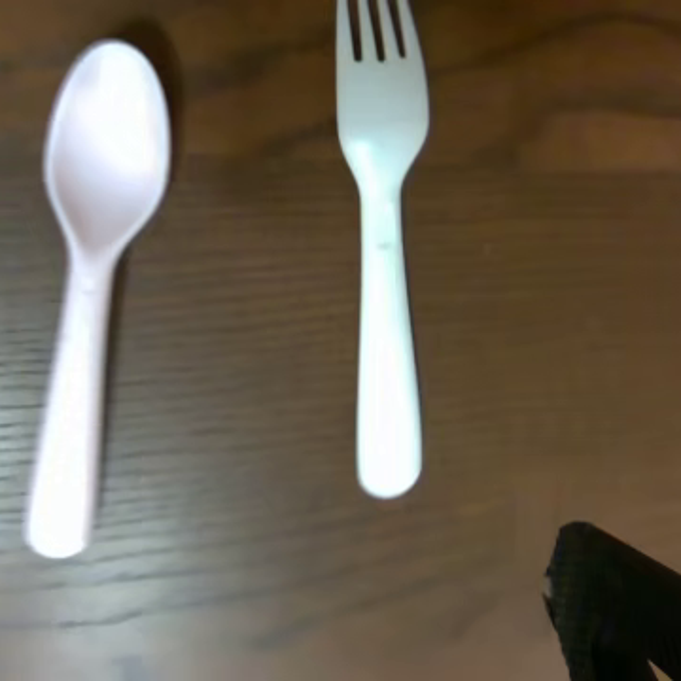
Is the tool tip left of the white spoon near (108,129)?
No.
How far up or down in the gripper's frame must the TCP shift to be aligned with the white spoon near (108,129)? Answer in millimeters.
The up/down move of the end effector in its own frame that lines it up with the white spoon near (108,129) is 53 mm up.
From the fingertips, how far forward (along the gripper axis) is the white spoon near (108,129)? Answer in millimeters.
The remaining forward travel before the fingers are even with the white spoon near (108,129) is 104 mm.
